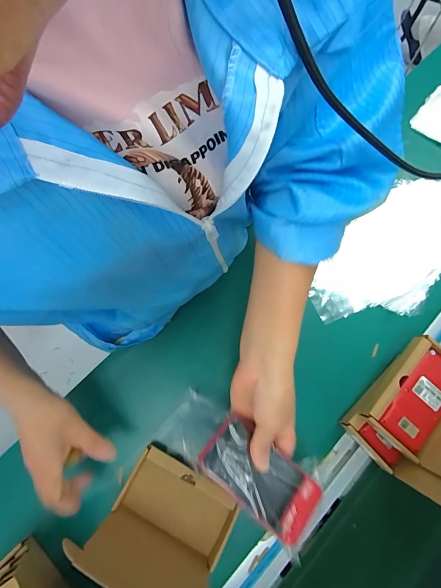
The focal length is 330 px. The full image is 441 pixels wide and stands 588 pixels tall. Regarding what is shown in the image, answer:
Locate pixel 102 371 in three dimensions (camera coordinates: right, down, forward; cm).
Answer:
(-16.8, 11.0, 46.8)

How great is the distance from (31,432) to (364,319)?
43.8 centimetres

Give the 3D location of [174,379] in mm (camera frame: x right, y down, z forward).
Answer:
(-67, 125, 481)

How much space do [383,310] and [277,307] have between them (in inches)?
10.00

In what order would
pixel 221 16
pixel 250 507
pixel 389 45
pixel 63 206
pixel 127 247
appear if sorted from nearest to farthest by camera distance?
pixel 221 16 → pixel 63 206 → pixel 127 247 → pixel 389 45 → pixel 250 507

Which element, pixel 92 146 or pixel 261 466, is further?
pixel 261 466

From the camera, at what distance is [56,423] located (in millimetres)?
323

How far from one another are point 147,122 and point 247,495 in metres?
0.324

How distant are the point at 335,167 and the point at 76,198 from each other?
0.198 meters

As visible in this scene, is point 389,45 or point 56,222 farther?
point 389,45

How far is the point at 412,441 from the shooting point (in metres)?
0.394

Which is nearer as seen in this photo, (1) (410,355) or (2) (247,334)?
(2) (247,334)

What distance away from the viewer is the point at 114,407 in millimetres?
453

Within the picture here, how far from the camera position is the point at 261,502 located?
316 mm

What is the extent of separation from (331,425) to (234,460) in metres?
0.176

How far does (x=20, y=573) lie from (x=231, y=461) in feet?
0.689

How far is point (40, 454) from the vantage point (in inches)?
12.56

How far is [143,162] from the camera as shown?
18.8cm

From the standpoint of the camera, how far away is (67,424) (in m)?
0.329

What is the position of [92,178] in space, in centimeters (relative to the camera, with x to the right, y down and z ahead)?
(-6.5, -5.8, 16.7)

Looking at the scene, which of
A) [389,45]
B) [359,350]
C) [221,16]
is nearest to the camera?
[221,16]

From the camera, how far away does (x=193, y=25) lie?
149 millimetres

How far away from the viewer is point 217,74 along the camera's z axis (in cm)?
15.4
